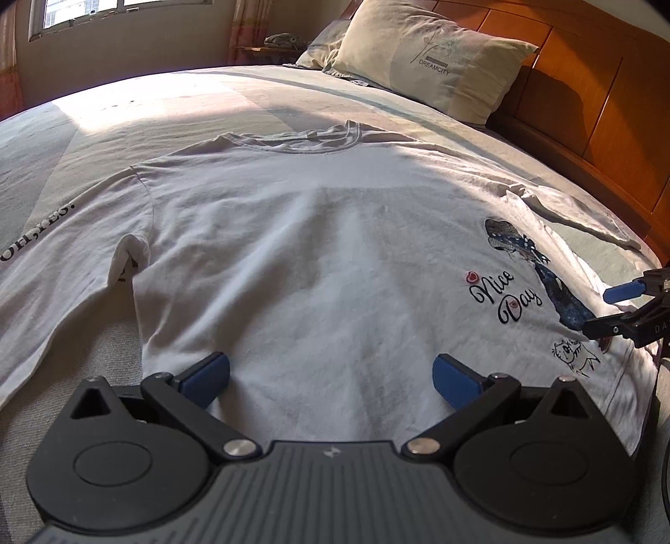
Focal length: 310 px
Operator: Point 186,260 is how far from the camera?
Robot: 7.5 in
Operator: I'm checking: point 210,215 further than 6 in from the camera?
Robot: Yes
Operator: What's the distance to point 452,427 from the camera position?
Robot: 2.6 in
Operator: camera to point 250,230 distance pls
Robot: 9.0 in
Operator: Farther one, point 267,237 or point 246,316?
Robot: Point 267,237
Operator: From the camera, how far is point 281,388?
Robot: 5.7 in
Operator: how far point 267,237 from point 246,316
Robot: 3.0 in
